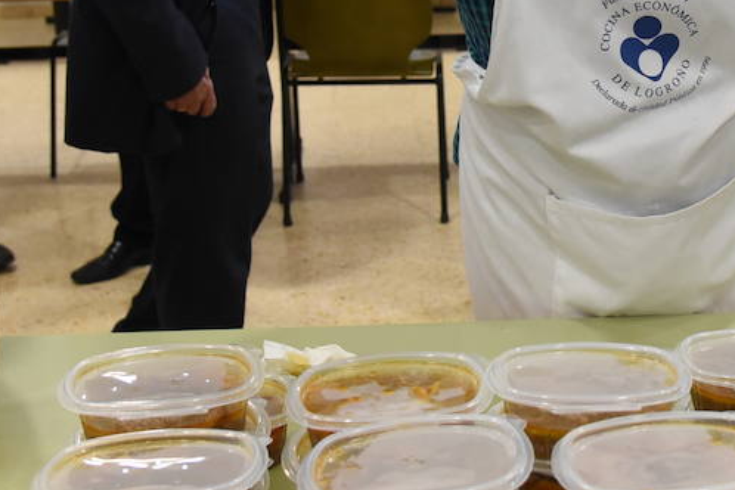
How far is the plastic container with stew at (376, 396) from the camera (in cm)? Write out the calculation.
Opposite edges: (288, 407), (482, 372)
Real size: about 17.9 cm
Size in the image = sqrt((482 - 288)^2 + (407 - 372)^2) = 197 px
Focal length: about 1300 px
Distance = focal length * real size / size in the image = 1300 * 17.9 / 197 = 118.1 cm
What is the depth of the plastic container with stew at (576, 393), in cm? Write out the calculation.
Opposite edges: (505, 412), (667, 351)
Real size: about 15.6 cm
Size in the image = sqrt((667 - 505)^2 + (412 - 351)^2) = 173 px
Distance = focal length * real size / size in the image = 1300 * 15.6 / 173 = 117.2 cm
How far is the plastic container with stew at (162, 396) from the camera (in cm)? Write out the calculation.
Opposite edges: (60, 391), (263, 381)
Real size: about 18.5 cm
Size in the image = sqrt((263 - 60)^2 + (391 - 381)^2) = 203 px
Distance = focal length * real size / size in the image = 1300 * 18.5 / 203 = 118.5 cm
